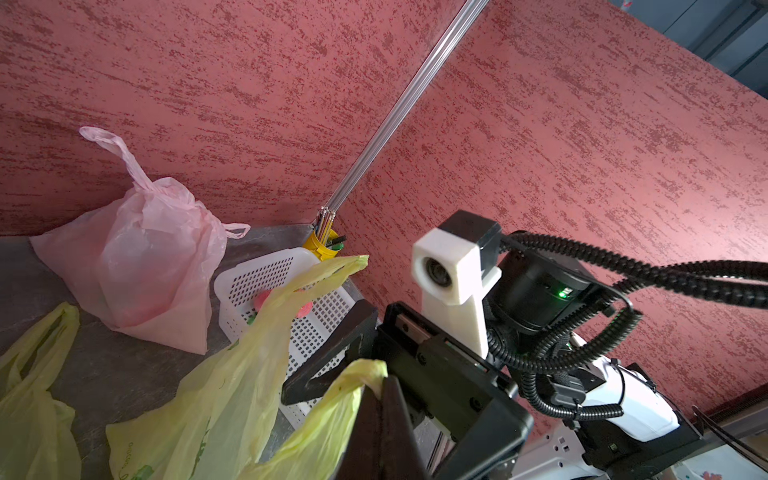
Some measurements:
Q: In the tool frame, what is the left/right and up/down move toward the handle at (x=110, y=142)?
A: Left: 31.6cm, up: 3.9cm
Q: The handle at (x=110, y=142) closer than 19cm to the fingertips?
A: No
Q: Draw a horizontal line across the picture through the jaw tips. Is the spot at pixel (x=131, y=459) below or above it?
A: Below
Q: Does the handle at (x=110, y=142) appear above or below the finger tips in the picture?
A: Above
